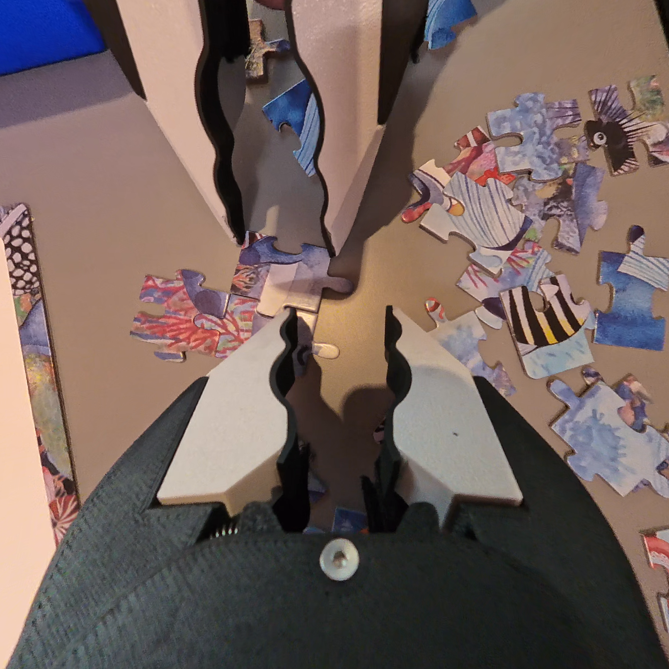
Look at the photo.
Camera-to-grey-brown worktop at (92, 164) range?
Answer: 176 mm
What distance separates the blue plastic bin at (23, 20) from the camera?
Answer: 157 mm
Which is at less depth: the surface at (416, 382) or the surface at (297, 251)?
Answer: the surface at (416, 382)
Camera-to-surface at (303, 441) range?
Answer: 158 mm
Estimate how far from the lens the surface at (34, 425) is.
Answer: 165 mm
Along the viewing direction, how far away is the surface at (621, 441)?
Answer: 147 mm
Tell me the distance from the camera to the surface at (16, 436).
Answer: 166 mm
